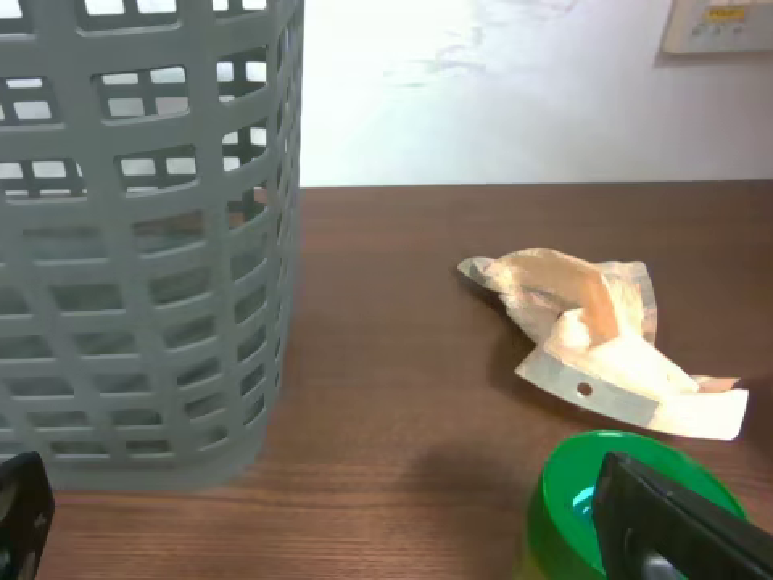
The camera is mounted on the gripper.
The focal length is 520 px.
| sensor-to-green cap distance | 16.8 centimeters. |
| lateral move to align with the green cap | 7.5 centimeters right. |
